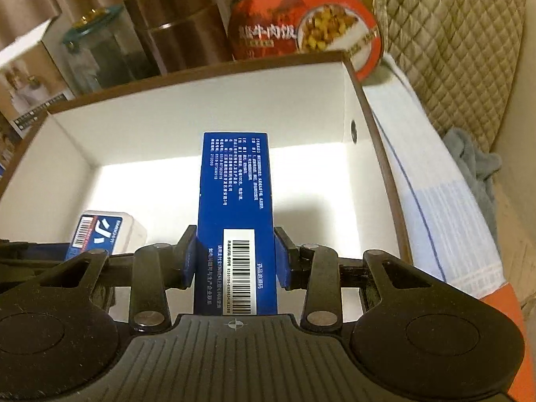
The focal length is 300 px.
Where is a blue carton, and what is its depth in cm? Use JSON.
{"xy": [235, 275], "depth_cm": 11.5}
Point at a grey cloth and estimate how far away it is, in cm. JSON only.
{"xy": [478, 166], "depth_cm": 45.2}
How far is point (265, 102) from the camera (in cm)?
27.7
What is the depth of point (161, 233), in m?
0.29
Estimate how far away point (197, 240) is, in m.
0.12
